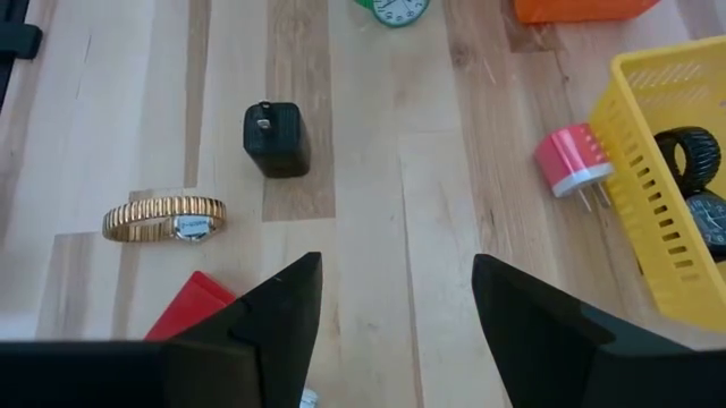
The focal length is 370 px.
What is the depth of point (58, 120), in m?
0.255
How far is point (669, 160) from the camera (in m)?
0.218
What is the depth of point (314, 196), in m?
0.236
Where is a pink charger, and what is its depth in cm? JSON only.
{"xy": [573, 160], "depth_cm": 21.1}
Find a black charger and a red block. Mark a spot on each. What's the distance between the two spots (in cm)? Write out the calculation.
Black charger: pixel (275, 139), depth: about 20.6 cm
Red block: pixel (194, 306), depth: about 20.1 cm
Difference across the image: about 10.2 cm
Depth difference = 20.6 - 20.1 = 0.5 cm
Total distance = sqrt(difference across the image^2 + depth difference^2) = sqrt(10.2^2 + 0.5^2) = 10.2 cm
